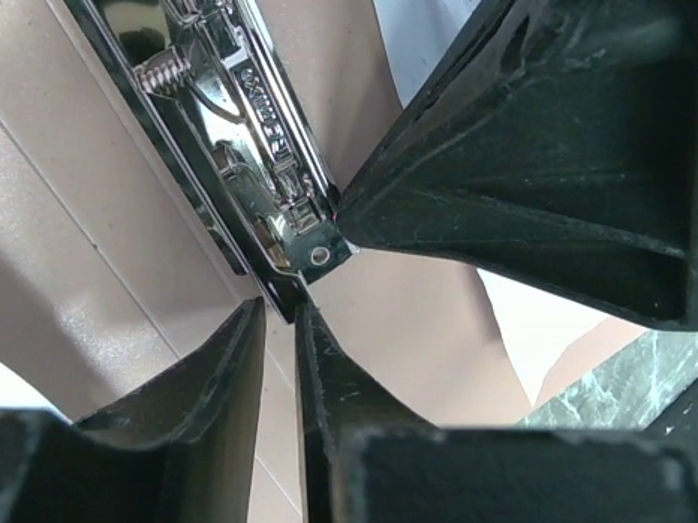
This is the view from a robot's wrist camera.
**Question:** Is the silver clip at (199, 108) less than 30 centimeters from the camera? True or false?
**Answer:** True

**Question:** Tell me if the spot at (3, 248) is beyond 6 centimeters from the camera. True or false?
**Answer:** True

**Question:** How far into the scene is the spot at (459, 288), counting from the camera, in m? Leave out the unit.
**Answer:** 0.18

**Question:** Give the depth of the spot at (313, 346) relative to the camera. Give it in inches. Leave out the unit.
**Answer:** 4

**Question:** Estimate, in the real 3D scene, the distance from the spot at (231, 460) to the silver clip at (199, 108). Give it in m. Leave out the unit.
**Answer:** 0.07

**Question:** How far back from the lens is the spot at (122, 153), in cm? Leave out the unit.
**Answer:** 12

